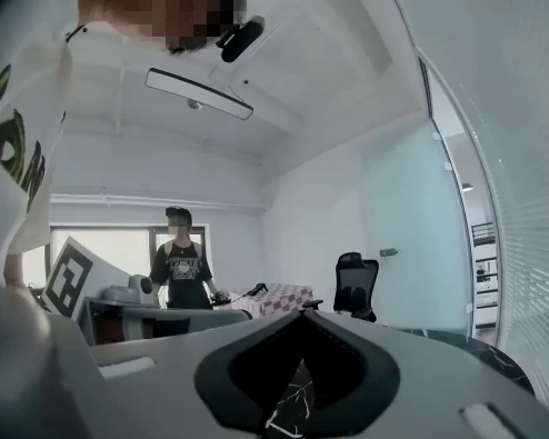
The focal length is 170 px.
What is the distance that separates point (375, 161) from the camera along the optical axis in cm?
171.5

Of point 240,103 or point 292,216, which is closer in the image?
point 240,103

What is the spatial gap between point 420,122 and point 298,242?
7.663ft

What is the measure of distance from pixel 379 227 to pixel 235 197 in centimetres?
248.4

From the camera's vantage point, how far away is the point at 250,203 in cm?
314.0

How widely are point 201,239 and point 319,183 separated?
2218 millimetres

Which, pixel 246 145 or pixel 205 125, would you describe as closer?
pixel 205 125

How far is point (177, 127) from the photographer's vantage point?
2552 millimetres

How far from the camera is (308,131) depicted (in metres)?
2.62

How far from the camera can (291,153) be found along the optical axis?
9.501 ft

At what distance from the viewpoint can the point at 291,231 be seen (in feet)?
9.01

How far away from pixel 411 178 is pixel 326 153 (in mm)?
1259

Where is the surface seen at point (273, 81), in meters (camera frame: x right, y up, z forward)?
(-0.084, 1.966, 2.048)

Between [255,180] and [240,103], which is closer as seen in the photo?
[240,103]

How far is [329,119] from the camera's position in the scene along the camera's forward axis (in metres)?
2.31

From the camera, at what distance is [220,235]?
305.5 centimetres

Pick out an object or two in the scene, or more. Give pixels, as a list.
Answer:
- person (181, 266)

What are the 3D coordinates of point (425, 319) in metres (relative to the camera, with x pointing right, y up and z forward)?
(1.522, -1.054, 1.127)
